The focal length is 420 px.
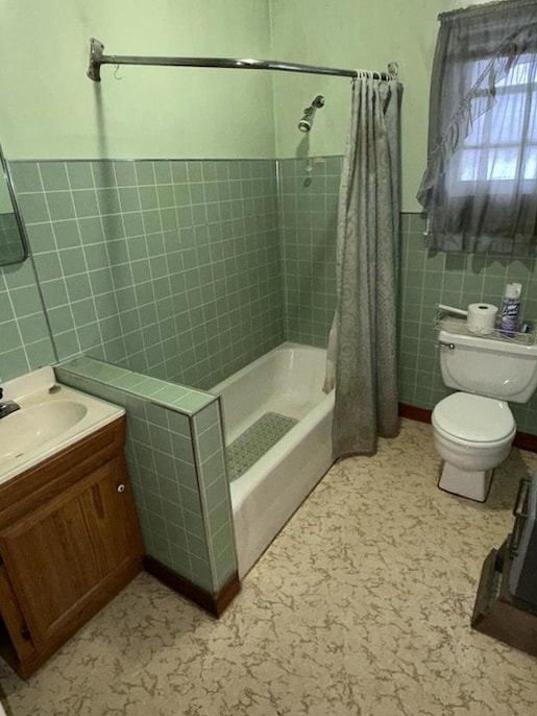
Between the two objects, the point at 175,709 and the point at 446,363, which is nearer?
the point at 175,709

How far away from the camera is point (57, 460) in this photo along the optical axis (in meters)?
1.30

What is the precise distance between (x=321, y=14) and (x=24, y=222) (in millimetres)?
1822

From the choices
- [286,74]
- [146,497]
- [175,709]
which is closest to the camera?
[175,709]

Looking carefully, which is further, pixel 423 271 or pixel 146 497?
pixel 423 271

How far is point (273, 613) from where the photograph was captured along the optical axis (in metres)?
1.60

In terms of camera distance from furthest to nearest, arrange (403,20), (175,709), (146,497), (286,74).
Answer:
1. (286,74)
2. (403,20)
3. (146,497)
4. (175,709)

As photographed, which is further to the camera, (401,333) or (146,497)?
(401,333)

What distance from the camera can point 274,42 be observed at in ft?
7.38

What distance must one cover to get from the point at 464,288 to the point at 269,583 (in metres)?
1.71

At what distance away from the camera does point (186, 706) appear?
134cm

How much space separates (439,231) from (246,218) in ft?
3.47

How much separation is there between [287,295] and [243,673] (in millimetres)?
2020

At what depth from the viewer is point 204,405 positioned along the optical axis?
1.33 m

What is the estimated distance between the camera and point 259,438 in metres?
2.41

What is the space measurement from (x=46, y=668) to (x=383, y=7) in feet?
9.97

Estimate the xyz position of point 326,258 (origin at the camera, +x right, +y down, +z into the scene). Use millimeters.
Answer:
(366, -623, 2558)

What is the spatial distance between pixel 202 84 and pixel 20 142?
950mm

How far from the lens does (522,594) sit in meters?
1.39

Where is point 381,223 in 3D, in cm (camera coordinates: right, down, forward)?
(56, -66, 201)

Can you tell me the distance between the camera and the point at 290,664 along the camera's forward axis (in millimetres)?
1434

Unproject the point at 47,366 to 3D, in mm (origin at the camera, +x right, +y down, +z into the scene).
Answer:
(-837, 30, 1622)

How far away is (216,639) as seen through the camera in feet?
5.01
